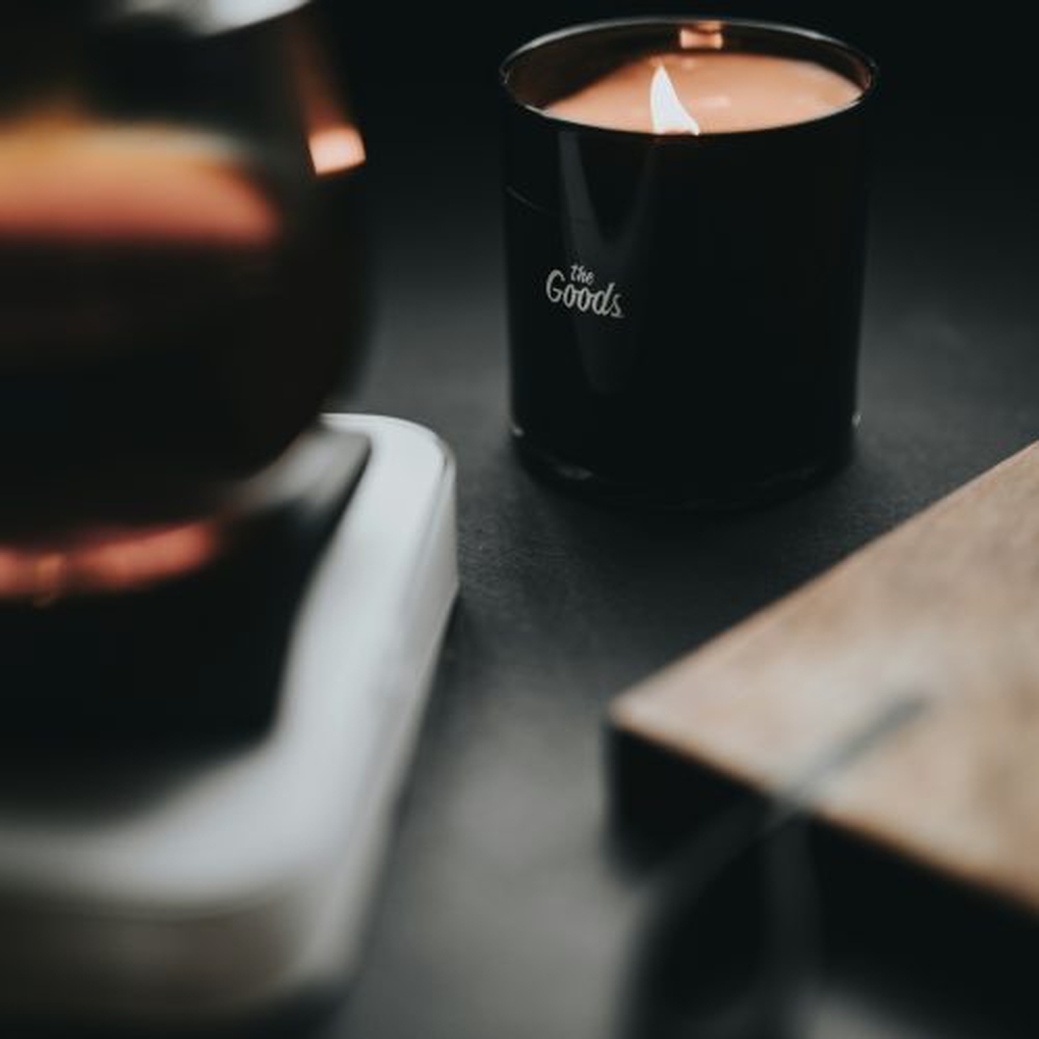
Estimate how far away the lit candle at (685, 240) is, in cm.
52.5
